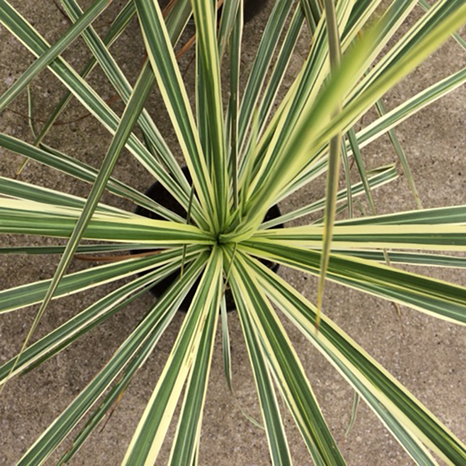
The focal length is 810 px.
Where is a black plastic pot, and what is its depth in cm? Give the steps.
Position in the image: (179, 210)
Edges: (148, 190), (234, 309)
Size in the image = √((234 − 148)² + (309 − 190)²) = 147 px
True size ≈ 21.9 cm
Depth = focal length × true size / size in the image = 810 × 21.9 / 147 = 120.7 cm
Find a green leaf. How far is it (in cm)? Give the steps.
Position in the image: (177, 368)
Edges: (137, 464), (221, 253)
Size in the image = √((221 − 137)² + (464 − 253)²) = 227 px
True size ≈ 22.6 cm
Depth = focal length × true size / size in the image = 810 × 22.6 / 227 = 80.6 cm
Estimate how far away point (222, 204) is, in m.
0.90
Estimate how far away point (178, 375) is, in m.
0.81
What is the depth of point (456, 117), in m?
1.41
